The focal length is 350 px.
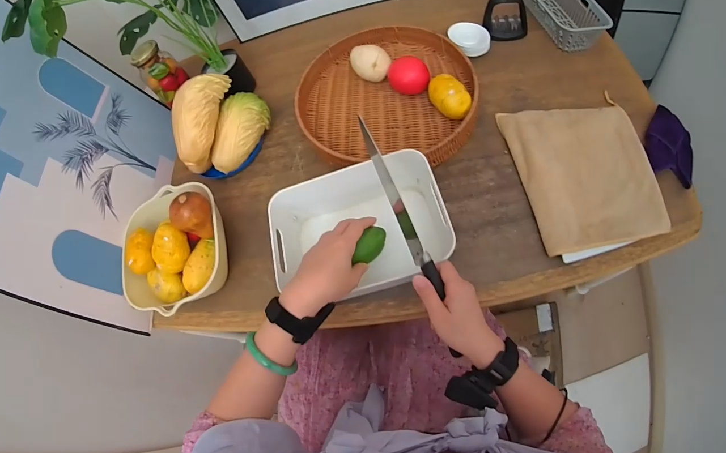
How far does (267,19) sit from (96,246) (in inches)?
27.52

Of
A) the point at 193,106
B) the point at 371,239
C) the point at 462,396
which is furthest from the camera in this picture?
the point at 193,106

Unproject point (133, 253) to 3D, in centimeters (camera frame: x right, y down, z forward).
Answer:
(-39.3, 5.7, 51.1)

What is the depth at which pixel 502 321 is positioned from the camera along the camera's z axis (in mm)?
1063

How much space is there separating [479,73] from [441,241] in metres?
0.34

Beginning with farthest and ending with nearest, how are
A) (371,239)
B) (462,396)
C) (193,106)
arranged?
1. (193,106)
2. (371,239)
3. (462,396)

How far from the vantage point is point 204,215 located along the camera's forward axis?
1.655ft

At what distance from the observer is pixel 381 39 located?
0.69 m

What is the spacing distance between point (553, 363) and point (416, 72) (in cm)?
97.9

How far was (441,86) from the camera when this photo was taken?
550 millimetres

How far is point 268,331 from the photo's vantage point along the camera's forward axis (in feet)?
1.21

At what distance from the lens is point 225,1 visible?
689 millimetres

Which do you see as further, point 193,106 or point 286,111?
point 286,111

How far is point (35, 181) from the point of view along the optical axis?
390mm

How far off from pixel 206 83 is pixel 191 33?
0.417 ft

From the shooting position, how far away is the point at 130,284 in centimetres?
52.1

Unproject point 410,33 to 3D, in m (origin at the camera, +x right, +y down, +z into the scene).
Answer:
(0.116, -0.402, 0.655)

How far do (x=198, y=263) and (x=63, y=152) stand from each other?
13.47 inches

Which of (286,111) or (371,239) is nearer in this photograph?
(371,239)

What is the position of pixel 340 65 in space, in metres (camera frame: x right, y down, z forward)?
(-0.041, -0.345, 0.693)

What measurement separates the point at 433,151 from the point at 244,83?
45.6 centimetres

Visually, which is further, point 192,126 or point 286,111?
point 286,111

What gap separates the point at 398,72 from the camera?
1.918 feet
